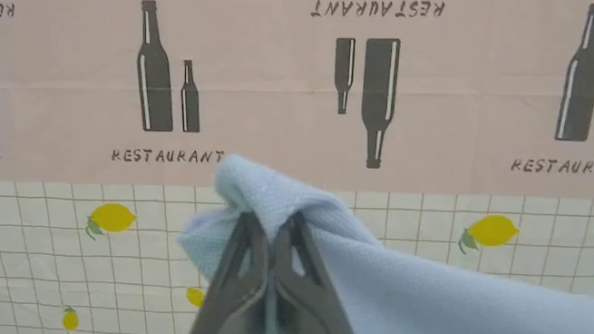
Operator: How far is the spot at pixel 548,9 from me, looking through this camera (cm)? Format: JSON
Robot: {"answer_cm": 61.6}
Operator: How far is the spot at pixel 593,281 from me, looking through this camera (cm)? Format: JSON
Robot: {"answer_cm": 71.5}
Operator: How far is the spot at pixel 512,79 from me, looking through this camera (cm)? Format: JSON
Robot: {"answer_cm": 63.7}
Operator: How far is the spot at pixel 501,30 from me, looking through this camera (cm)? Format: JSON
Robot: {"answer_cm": 62.1}
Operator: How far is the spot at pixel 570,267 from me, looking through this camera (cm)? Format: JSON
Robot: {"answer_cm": 70.8}
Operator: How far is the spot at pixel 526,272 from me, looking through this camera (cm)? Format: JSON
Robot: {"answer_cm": 70.7}
